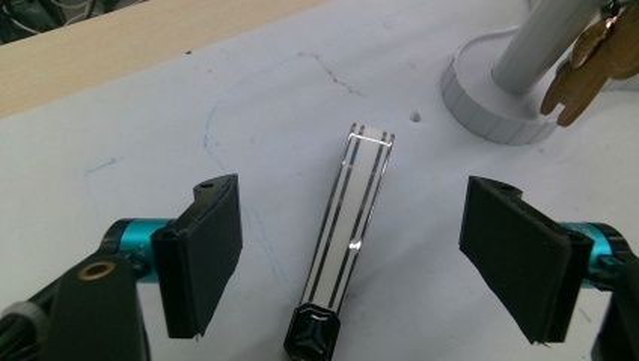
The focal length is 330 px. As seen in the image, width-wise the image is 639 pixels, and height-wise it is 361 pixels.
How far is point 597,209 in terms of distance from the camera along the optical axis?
0.139 meters

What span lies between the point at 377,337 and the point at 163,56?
0.627ft

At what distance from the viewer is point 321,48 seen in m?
0.177

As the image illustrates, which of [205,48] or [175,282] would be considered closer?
[175,282]

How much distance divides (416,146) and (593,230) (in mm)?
85

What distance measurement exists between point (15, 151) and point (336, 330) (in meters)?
0.158

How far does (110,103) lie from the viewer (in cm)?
15.7

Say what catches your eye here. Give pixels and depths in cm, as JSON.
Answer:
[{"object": "narrow white strip", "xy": [351, 209], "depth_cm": 11.7}]

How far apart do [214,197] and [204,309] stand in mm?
26

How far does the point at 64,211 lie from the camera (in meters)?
0.133

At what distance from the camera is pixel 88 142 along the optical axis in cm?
14.7

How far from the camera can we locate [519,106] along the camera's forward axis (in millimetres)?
146

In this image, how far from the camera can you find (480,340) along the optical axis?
4.55 inches

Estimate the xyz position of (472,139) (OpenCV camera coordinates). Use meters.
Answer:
(0.072, -0.019, 0.154)

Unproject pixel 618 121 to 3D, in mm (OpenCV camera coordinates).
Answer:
(148, -29, 160)

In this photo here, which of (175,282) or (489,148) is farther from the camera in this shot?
(489,148)

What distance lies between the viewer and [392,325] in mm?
117

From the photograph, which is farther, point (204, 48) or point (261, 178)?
point (204, 48)
